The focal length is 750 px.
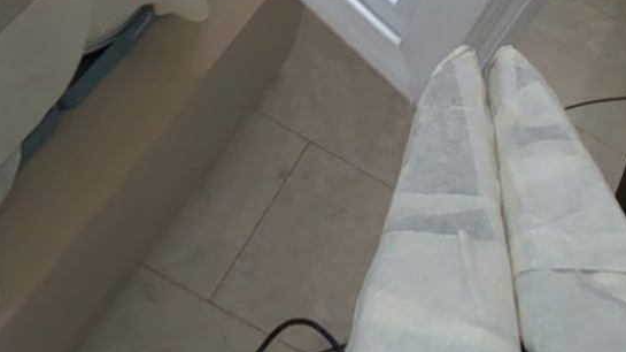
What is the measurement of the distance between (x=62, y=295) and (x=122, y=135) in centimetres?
19.3

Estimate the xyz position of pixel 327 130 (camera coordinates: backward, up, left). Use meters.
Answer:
(-1.402, 0.086, -0.029)

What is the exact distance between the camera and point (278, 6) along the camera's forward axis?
1045 mm

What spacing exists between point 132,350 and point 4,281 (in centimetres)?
43.7

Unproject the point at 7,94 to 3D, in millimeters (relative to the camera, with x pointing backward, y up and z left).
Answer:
(-689, 73, 263)

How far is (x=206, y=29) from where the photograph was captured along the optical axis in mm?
934

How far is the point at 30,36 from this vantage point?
0.677 metres

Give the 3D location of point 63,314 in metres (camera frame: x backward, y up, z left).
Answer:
(-0.945, -0.160, 0.290)

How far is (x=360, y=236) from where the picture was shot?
1360 millimetres

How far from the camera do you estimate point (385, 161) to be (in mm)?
1416

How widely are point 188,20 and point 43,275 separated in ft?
1.019

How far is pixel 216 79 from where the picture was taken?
0.972 metres

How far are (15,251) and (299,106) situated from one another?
689 millimetres

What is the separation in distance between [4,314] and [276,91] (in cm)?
71.7

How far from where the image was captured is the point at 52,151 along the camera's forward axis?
83.5 cm

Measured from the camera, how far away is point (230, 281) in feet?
4.146

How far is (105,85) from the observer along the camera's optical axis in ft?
2.877
